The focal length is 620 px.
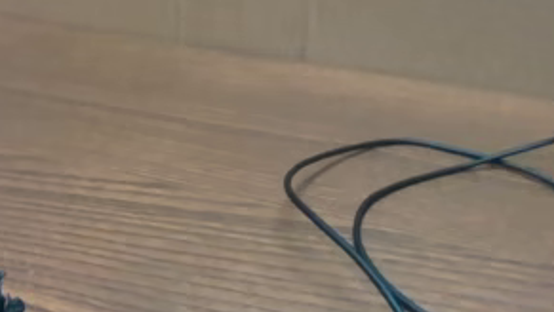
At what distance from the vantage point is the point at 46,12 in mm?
725

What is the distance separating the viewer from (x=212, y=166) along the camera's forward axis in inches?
18.62

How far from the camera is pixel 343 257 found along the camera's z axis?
389mm

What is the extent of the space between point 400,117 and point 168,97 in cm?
21.1

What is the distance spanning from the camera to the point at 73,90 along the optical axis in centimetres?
57.4

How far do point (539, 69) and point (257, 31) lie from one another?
288 mm

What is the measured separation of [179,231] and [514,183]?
0.248 meters

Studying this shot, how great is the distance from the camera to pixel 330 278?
37.4 cm

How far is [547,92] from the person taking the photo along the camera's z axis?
0.592 meters

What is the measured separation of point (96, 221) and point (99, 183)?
4.3cm

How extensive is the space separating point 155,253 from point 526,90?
40.2 cm

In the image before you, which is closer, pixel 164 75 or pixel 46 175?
pixel 46 175

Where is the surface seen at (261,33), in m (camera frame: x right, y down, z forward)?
(-0.015, -0.132, 0.653)

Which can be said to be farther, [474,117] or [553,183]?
[474,117]

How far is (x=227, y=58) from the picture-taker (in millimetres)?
651

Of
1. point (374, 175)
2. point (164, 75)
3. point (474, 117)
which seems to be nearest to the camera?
point (374, 175)

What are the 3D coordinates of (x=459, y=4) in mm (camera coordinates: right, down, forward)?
(177, -146, 576)

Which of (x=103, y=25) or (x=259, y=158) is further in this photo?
(x=103, y=25)

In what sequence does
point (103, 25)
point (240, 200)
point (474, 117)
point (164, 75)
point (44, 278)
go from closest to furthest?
point (44, 278) → point (240, 200) → point (474, 117) → point (164, 75) → point (103, 25)

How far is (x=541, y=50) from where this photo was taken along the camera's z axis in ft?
1.884

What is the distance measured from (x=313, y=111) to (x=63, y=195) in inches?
8.80

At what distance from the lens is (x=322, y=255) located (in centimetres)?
39.0

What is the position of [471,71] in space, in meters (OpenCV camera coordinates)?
(0.195, -0.085, 0.605)
